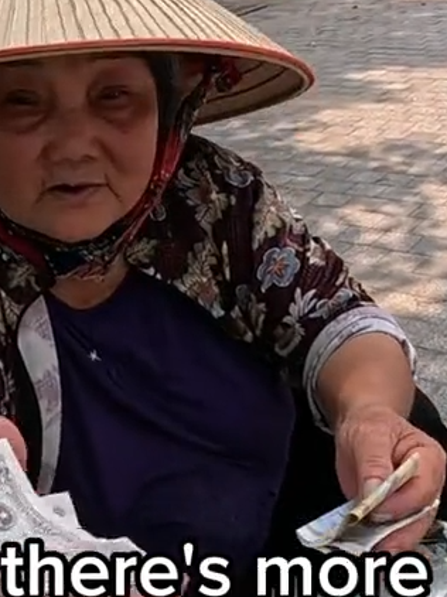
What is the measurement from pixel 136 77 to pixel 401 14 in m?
6.87

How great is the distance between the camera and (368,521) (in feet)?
4.34

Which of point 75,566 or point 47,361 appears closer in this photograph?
point 75,566

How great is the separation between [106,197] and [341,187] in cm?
327

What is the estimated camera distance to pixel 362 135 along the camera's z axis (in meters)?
5.31

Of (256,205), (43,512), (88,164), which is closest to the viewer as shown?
(43,512)

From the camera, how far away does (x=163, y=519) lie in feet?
5.26

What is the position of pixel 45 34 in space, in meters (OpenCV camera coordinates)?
(-0.21, -0.31, 1.29)

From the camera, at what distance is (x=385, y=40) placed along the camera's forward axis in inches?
284

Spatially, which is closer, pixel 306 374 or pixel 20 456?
pixel 20 456

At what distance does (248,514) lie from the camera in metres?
1.68

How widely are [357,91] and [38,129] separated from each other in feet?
16.0

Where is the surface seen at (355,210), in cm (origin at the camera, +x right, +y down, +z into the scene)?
(52, -35, 438)

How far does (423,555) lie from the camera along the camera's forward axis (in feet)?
4.91

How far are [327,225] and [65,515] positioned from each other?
125 inches

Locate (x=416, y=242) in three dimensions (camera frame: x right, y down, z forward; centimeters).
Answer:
(69, -20, 401)

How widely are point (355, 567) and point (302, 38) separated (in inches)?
262

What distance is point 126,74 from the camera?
56.9 inches

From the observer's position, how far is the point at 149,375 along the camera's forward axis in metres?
1.61

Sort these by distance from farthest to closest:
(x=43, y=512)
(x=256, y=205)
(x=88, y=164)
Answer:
1. (x=256, y=205)
2. (x=88, y=164)
3. (x=43, y=512)

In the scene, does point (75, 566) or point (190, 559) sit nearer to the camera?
point (75, 566)

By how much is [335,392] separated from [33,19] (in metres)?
0.68

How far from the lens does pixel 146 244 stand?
1607 mm
